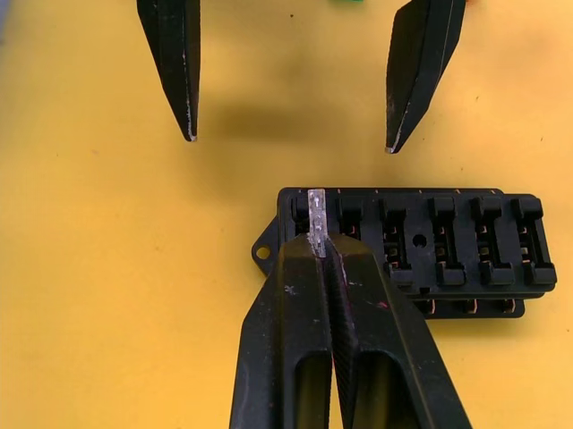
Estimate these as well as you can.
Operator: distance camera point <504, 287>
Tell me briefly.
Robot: Roughly 11.7 centimetres from the viewpoint.
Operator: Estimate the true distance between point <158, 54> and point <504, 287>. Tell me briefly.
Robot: Somewhere around 13.7 centimetres.
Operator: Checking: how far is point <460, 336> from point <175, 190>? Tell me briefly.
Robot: Roughly 12.4 centimetres in a straight line.
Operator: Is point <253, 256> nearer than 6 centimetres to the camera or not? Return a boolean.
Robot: False
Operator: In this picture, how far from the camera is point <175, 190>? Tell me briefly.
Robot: Estimated at 14.2 centimetres.
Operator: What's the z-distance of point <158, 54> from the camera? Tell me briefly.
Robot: Its depth is about 10.8 centimetres.
